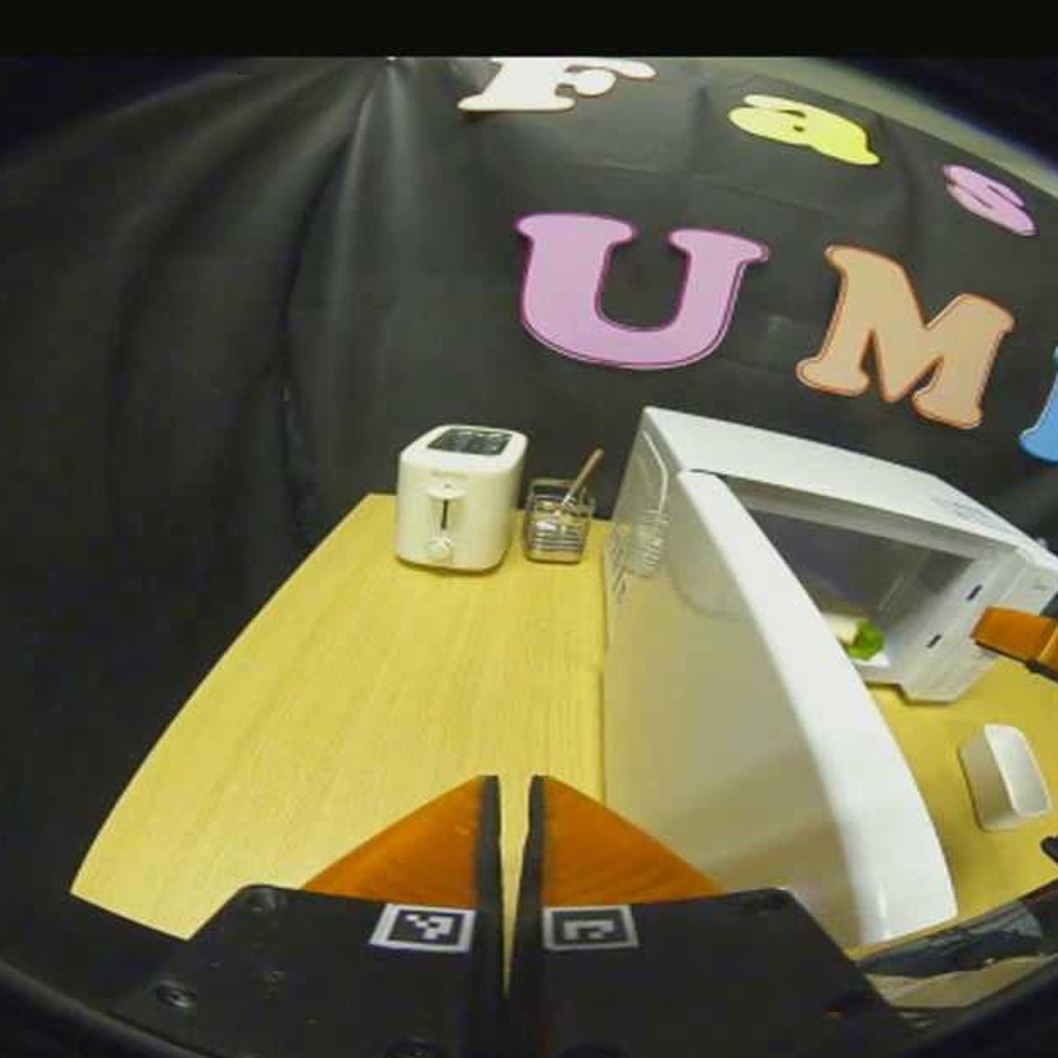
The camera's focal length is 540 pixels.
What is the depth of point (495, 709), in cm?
46.1
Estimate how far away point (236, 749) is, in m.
0.37
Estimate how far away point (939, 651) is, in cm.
42.7
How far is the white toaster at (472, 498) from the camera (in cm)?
62.5
